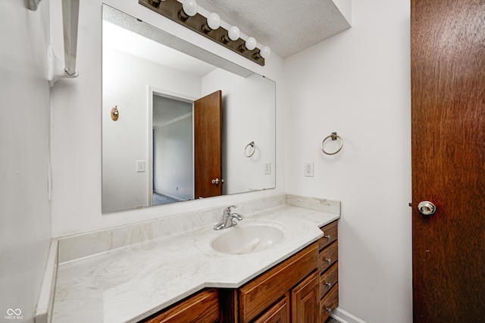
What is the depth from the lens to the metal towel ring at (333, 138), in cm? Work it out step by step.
Opposite edges: (332, 132), (332, 155)
Actual size parallel to the image plane ≈ 17.1 cm
Size in the image = 155 − 132 = 23 px
Focal length ≈ 190 px
Distance = focal length × actual size ÷ size in the image = 190 × 17.1 ÷ 23 = 141.3 cm
